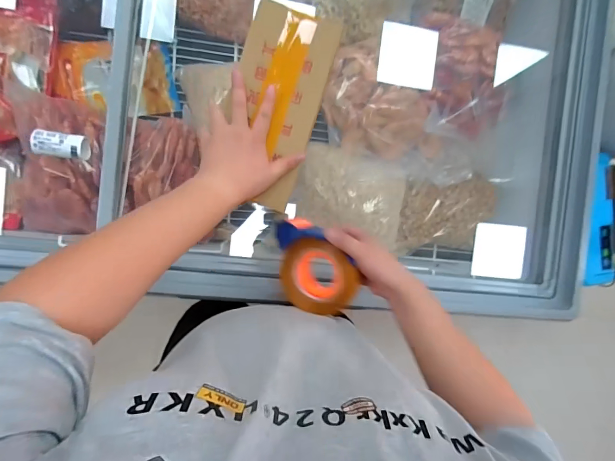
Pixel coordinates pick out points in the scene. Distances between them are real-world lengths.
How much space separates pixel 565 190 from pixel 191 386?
0.841m

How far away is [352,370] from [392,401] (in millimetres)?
52

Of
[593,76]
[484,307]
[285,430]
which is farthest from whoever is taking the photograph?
[484,307]

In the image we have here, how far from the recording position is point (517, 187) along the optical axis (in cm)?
86.8

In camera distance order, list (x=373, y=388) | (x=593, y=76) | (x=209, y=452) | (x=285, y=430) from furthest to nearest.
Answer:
(x=593, y=76) > (x=373, y=388) > (x=285, y=430) > (x=209, y=452)

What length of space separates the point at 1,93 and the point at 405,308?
3.096ft

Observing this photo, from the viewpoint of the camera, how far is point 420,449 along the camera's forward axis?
25.0 cm

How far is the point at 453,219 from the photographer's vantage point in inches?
34.37

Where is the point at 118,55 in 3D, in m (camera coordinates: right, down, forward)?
(-0.333, -0.311, 0.641)

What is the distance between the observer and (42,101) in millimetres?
744

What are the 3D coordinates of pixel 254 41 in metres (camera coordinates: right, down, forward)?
(-0.075, -0.274, 0.511)

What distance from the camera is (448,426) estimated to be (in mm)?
293

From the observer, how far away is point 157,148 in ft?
2.521

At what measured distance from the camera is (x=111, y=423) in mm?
246

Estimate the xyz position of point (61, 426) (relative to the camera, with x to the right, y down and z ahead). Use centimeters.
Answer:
(-17.3, 13.9, 25.8)

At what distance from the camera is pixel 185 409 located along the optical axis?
25.1 cm

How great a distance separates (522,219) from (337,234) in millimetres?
604

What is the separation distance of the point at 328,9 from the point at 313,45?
0.376 metres

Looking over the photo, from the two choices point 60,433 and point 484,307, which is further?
point 484,307

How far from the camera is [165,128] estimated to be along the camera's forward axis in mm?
781

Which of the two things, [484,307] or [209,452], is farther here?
[484,307]

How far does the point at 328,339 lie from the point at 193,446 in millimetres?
209

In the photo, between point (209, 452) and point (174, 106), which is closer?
point (209, 452)
